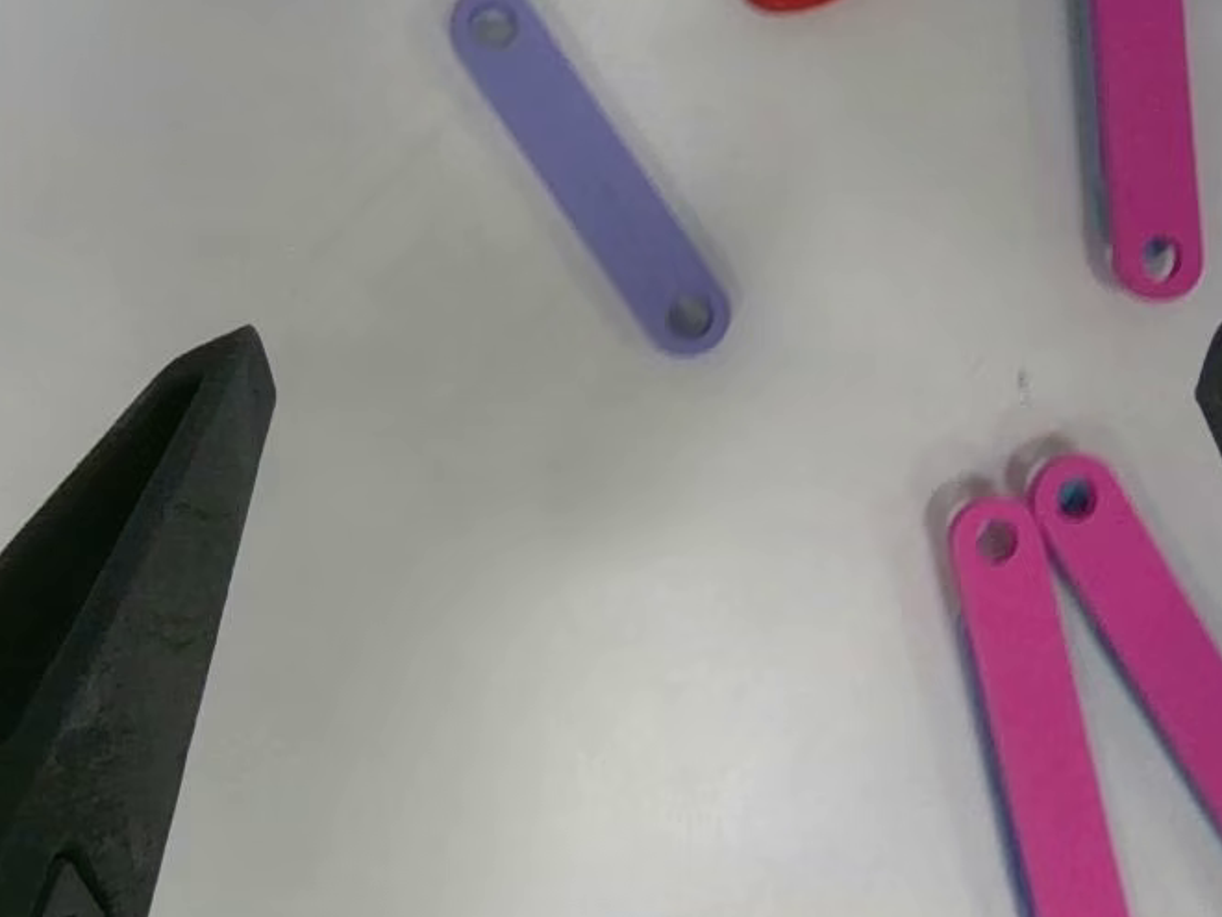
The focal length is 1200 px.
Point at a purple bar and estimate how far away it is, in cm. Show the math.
Location: (586, 165)
Endpoints: (550, 195), (625, 144)
Size in pixels = √((625 − 550)² + (195 − 144)²) = 91 px
True size ≈ 1.9 cm
Distance from the camera = focal length × true size / size in pixels = 1200 × 1.9 / 91 = 25.1 cm
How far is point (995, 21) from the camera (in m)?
0.26
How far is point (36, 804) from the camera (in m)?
0.07
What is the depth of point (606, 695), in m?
0.25
